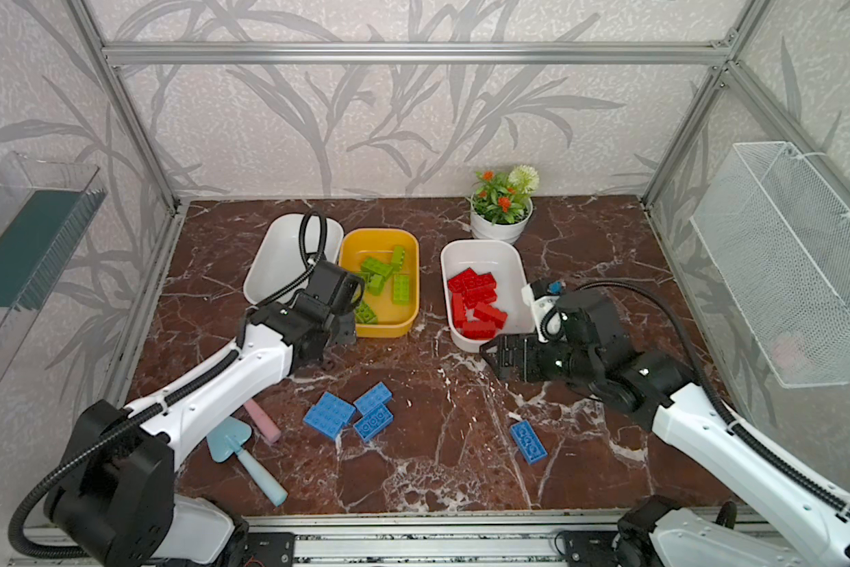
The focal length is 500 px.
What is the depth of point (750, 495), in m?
0.472
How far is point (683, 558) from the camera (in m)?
0.601
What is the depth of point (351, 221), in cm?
119.7
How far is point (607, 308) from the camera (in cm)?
60.1
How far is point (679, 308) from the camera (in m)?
1.043
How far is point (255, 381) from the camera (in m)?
0.547
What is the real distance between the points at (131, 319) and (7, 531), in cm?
72.9
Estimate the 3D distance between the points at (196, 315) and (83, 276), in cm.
21.6
